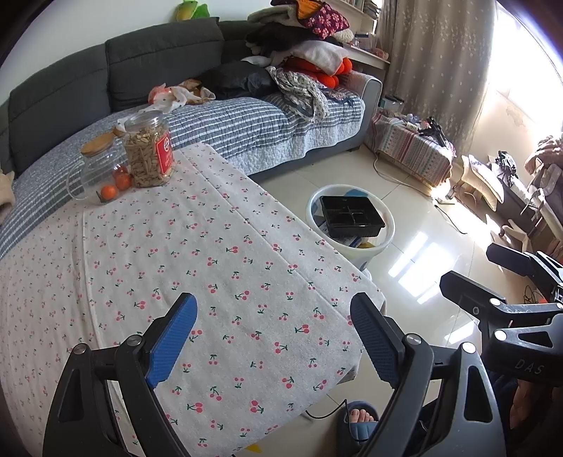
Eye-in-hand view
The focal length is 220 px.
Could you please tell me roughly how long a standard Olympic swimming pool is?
50 metres

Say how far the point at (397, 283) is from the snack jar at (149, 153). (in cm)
83.0 centimetres.

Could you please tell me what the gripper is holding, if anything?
Nothing

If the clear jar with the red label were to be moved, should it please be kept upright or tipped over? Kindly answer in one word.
Upright

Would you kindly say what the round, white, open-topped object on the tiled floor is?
A plastic tub

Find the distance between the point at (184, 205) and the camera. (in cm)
36.6 centimetres.

